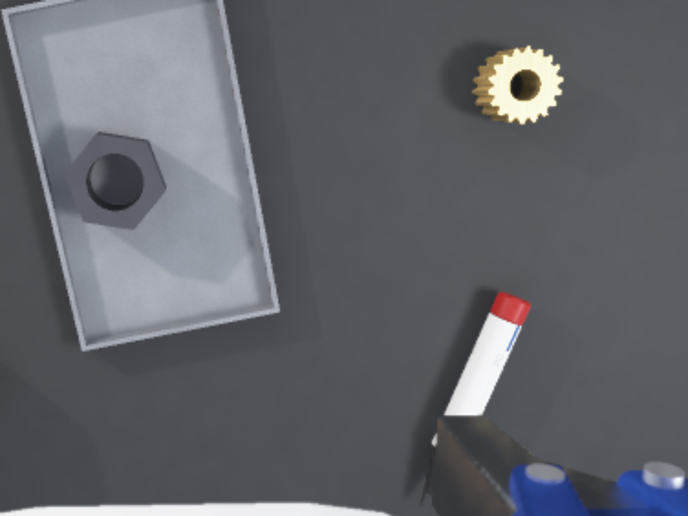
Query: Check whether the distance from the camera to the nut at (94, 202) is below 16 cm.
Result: no
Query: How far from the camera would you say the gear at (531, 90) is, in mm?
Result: ~399 mm
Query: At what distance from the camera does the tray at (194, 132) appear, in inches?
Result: ~15.0 in
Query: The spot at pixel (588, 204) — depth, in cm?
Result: ~42.6 cm
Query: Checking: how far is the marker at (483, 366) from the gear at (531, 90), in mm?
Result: ~127 mm
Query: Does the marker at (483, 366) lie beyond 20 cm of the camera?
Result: yes
